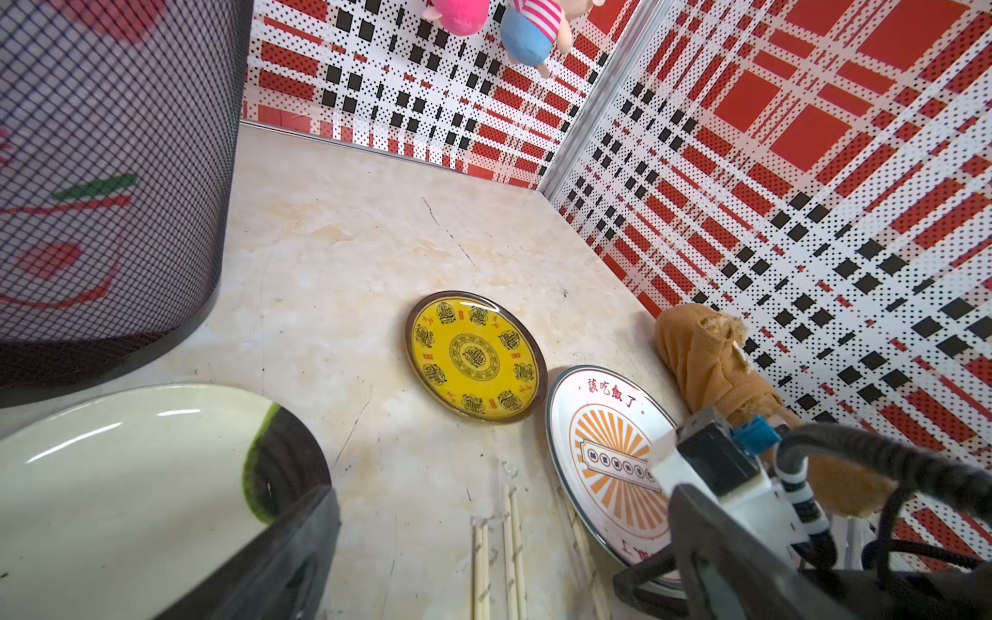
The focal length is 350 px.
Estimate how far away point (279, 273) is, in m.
0.309
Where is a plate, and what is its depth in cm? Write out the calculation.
Position in the image: (477, 360)
Endpoints: (414, 307), (532, 403)
Span in the image = √((532 − 414)² + (403 − 307)²) = 152 px
Actual span ≈ 14.4 cm
Depth = focal length × actual span ÷ span in the image = 350 × 14.4 ÷ 152 = 33.2 cm
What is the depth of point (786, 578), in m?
0.060
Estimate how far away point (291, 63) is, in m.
0.472
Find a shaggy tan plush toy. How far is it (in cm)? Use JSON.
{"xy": [697, 337], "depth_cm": 44.9}
